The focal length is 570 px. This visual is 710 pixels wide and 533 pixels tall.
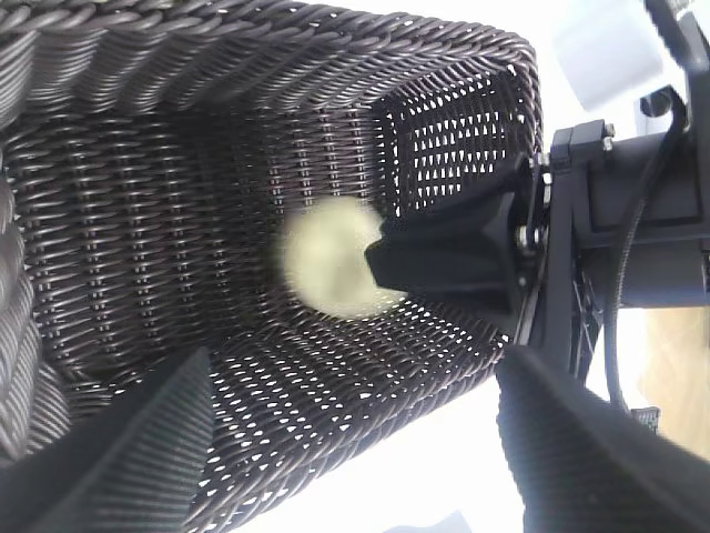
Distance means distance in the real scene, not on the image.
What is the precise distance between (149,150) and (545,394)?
0.740ft

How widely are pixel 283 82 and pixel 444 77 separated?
3.59 inches

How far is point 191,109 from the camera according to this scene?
0.914 ft

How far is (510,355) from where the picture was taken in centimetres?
12.1

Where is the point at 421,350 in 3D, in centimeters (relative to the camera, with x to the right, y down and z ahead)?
(3.2, 5.4, 31.3)

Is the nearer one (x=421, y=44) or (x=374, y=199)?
(x=421, y=44)

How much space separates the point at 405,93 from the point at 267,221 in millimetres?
108

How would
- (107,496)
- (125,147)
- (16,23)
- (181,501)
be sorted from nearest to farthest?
(107,496)
(181,501)
(16,23)
(125,147)

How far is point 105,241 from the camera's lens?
0.263 m

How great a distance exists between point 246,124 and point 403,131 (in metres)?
0.109

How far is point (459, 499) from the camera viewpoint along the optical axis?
49.1 cm

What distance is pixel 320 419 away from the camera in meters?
0.255

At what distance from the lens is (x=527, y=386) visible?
0.112 meters

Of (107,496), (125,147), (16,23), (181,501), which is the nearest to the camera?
(107,496)

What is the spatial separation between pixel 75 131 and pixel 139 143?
2.7 cm

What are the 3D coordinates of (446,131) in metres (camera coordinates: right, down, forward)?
(0.050, -0.072, 0.341)

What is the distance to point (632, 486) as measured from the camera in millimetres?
79

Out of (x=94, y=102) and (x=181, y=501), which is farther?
(x=94, y=102)

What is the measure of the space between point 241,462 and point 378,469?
0.215m

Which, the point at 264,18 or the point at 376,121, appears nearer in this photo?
the point at 264,18

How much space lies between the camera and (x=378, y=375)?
28.8cm

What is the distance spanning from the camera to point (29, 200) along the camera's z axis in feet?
0.787

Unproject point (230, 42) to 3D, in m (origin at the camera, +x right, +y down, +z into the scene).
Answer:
(-0.045, -0.072, 0.198)
